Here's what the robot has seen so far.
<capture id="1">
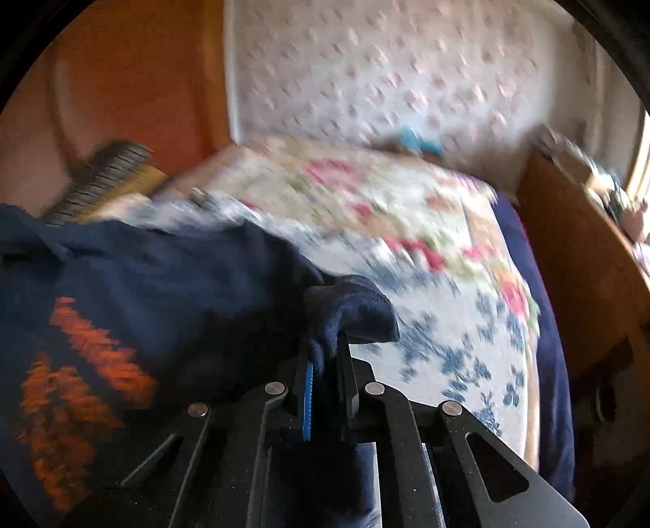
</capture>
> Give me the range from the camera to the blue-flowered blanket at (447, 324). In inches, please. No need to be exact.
7 in
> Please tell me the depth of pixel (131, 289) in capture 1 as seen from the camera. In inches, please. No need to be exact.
6 in
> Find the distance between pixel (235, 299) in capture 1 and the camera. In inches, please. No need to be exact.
6 in
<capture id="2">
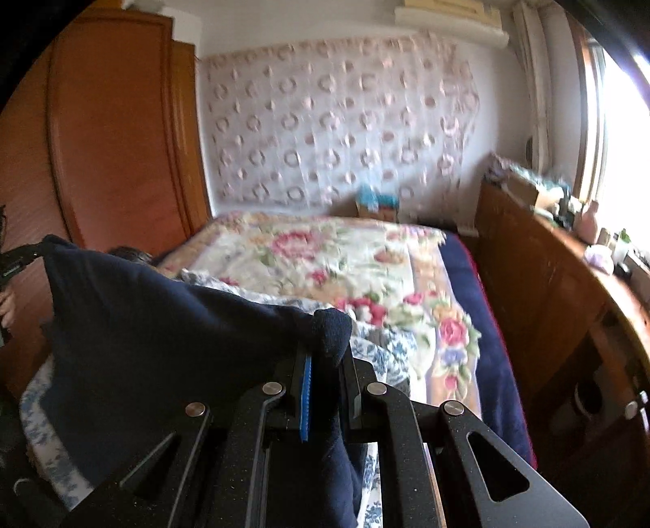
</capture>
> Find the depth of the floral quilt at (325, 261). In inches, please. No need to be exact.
44 in
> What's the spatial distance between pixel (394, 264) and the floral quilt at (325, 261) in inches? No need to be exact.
12 in
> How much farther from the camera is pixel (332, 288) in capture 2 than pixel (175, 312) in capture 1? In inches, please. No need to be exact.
32 in
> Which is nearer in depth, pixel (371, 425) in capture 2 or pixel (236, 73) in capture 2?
pixel (371, 425) in capture 2
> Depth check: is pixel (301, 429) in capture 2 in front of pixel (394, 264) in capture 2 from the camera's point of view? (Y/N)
Y
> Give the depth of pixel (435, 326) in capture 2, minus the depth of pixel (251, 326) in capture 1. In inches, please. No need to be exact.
25 in
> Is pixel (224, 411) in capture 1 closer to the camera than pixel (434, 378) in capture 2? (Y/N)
Y
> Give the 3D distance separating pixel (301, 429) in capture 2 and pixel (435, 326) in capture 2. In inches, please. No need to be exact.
32 in
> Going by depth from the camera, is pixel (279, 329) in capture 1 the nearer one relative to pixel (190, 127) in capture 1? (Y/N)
Y
